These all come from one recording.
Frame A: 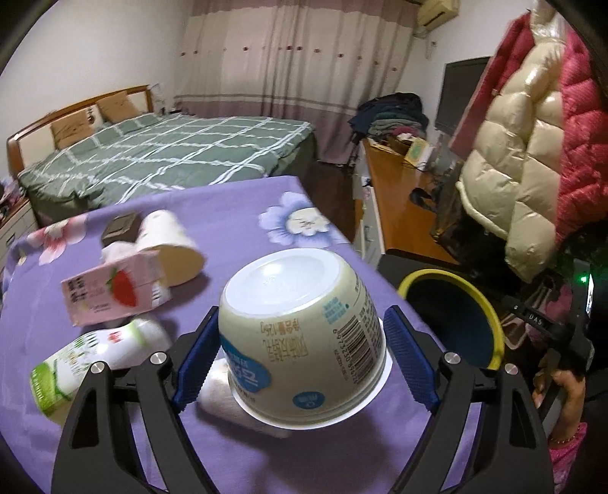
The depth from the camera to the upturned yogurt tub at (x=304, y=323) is 8.1 centimeters.
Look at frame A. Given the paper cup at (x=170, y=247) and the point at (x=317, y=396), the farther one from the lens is the paper cup at (x=170, y=247).
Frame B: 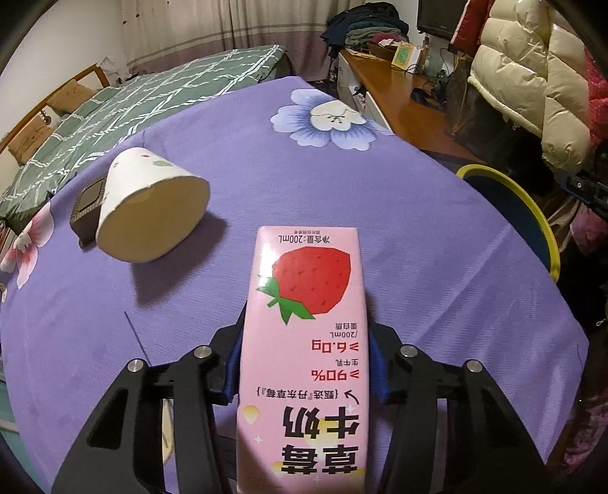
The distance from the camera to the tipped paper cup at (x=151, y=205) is 11.8 centimeters.
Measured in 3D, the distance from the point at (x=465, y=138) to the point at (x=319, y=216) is 66.7 centimeters.
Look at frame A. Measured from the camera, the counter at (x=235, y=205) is 35.9 centimeters away.
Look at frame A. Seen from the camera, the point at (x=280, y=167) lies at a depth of 111.5 centimeters.
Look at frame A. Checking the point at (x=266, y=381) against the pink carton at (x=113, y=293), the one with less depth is the point at (x=266, y=381).
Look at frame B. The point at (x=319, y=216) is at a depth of 16.3 centimeters.
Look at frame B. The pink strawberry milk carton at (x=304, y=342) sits 8.1 centimeters from the camera.
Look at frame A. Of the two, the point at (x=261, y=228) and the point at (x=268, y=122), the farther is the point at (x=268, y=122).
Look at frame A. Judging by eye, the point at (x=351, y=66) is 204.4 centimeters from the camera.
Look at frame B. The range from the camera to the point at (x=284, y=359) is 7.7 centimeters.
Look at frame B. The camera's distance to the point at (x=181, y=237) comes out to 14.9 centimeters.
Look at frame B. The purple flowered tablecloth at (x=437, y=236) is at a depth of 15.3 centimeters.
